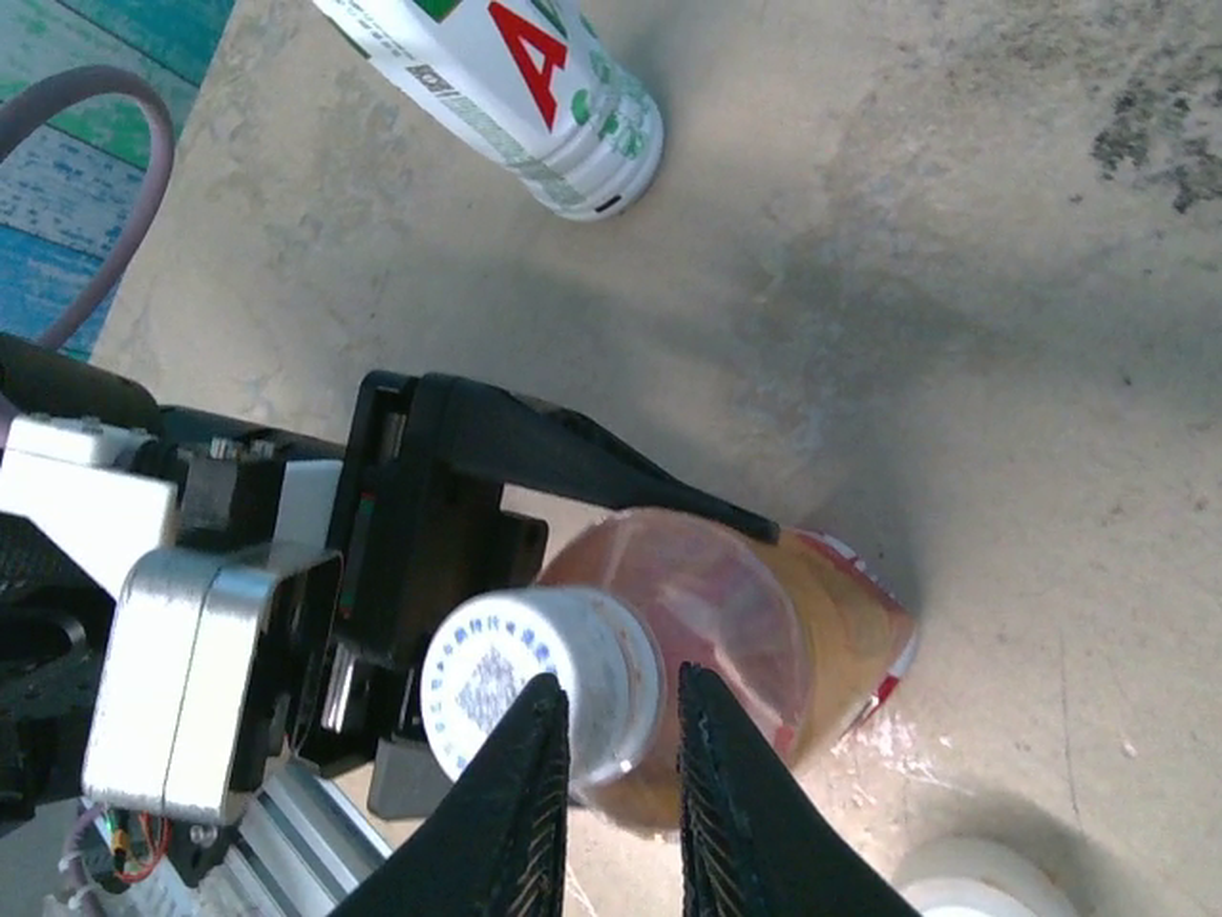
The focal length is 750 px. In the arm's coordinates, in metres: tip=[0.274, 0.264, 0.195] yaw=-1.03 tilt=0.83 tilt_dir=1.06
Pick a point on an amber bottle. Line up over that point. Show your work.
Amber bottle: pixel (764, 650)
Going straight down, the gripper lands at: (681, 696)
Error right in the image ≈ 0.003 m
Error up in the image ≈ 0.005 m
Image right, in the arm's axes = (cos(yaw), sin(yaw)) = (cos(-1.03), sin(-1.03)) = (0.515, -0.857)
Image up, in the arm's axes = (-sin(yaw), cos(yaw)) = (0.857, 0.515)
Move = error right × image right + error up × image up = 0.003 × (0.515, -0.857) + 0.005 × (0.857, 0.515) = (0.006, 0.000) m
Target = tip + move = (0.274, 0.264) + (0.006, 0.000) = (0.280, 0.264) m
Distance to move = √(0.006² + 0.000²) = 0.006 m
Lined up before moving (within 0.02 m)? 0.006 < 0.02, so yes
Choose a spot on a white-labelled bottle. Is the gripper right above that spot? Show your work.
White-labelled bottle: pixel (506, 86)
Going straight down, the gripper lands at: (681, 696)
Error right in the image ≈ -0.095 m
Error up in the image ≈ 0.191 m
Image right, in the arm's axes = (cos(yaw), sin(yaw)) = (cos(-1.03), sin(-1.03)) = (0.515, -0.857)
Image up, in the arm's axes = (-sin(yaw), cos(yaw)) = (0.857, 0.515)
Move = error right × image right + error up × image up = -0.095 × (0.515, -0.857) + 0.191 × (0.857, 0.515) = (0.115, 0.180) m
Target = tip + move = (0.274, 0.264) + (0.115, 0.180) = (0.389, 0.444) m
Distance to move = √(0.115² + 0.180²) = 0.214 m
Lined up (within 0.02 m)? 0.214 ≥ 0.02, so no
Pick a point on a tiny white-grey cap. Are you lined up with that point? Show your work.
Tiny white-grey cap: pixel (501, 679)
Going straight down, the gripper lands at: (681, 696)
Error right in the image ≈ -0.020 m
Error up in the image ≈ 0.003 m
Image right, in the arm's axes = (cos(yaw), sin(yaw)) = (cos(-1.03), sin(-1.03)) = (0.515, -0.857)
Image up, in the arm's axes = (-sin(yaw), cos(yaw)) = (0.857, 0.515)
Move = error right × image right + error up × image up = -0.020 × (0.515, -0.857) + 0.003 × (0.857, 0.515) = (-0.008, 0.019) m
Target = tip + move = (0.274, 0.264) + (-0.008, 0.019) = (0.266, 0.283) m
Distance to move = √((-0.008)² + 0.019²) = 0.021 m
Lined up (within 0.02 m)? 0.021 ≥ 0.02, so no
